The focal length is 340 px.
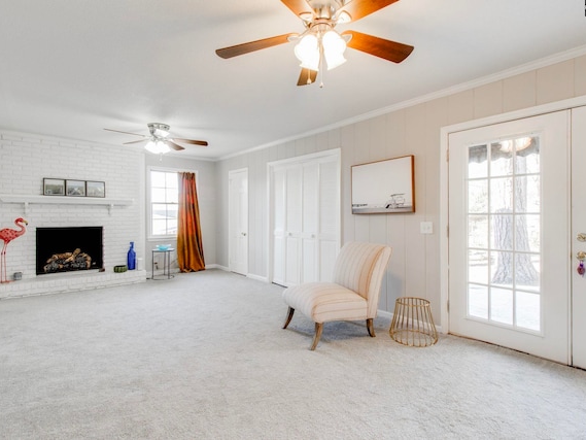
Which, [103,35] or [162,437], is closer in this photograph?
[162,437]

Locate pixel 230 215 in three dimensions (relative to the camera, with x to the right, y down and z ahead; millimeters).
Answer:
(-1313, -86, 6963)

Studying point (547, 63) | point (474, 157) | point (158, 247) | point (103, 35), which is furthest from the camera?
point (158, 247)

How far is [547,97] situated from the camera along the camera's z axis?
8.98ft

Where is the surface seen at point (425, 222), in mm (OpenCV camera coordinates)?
(1377, 21, 3505)

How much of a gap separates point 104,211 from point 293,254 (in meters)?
3.41

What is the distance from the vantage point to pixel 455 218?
3.30m

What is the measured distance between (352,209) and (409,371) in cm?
214

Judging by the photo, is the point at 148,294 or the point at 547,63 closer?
the point at 547,63

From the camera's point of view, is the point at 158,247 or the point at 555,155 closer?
the point at 555,155

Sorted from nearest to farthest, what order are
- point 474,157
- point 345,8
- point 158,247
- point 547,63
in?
point 345,8, point 547,63, point 474,157, point 158,247

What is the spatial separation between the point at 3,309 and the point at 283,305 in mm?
3506

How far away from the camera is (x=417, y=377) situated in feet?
8.01

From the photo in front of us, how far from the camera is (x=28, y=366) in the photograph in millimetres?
2568

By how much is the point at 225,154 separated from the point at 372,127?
11.6ft

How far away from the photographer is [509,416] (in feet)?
6.50

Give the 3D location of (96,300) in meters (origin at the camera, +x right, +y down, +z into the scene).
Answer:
(-2.73, 1.11, 4.59)

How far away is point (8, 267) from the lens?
496 cm

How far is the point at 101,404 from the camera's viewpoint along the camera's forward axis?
2056 millimetres

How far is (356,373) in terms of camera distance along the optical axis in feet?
8.20

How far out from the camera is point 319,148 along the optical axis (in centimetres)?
480

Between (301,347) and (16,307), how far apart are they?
380 cm

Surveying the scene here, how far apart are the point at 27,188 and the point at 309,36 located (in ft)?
17.7
